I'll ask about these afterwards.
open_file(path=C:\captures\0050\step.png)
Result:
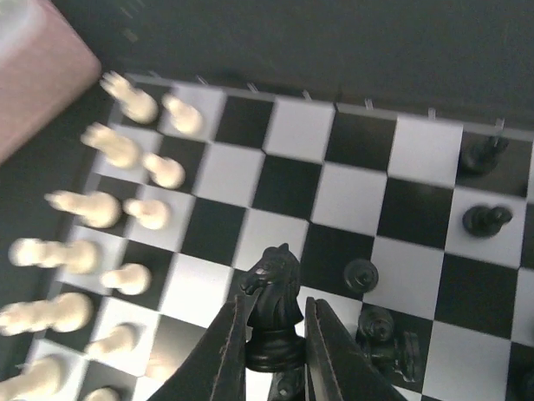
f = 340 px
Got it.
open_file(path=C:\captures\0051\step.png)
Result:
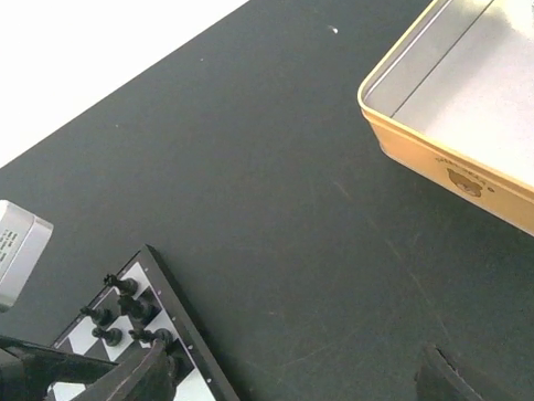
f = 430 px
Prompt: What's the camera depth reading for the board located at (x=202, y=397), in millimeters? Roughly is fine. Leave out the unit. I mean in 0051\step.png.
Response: 295

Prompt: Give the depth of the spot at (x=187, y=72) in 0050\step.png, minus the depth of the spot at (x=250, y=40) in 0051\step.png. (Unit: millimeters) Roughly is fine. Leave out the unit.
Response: -296

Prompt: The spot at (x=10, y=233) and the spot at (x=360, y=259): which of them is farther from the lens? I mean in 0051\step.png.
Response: spot at (x=360, y=259)

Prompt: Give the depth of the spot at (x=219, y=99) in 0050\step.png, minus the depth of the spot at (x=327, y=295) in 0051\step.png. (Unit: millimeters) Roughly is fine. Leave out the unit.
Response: -106

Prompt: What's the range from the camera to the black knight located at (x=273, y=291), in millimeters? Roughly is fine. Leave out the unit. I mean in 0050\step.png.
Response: 87

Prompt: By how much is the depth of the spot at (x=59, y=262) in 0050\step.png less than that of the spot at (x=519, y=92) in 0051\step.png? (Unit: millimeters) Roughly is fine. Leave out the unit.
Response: 136

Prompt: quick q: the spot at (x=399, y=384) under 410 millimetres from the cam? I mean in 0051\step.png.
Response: yes

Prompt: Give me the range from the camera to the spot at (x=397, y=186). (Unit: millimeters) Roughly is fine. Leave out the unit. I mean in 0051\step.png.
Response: 316

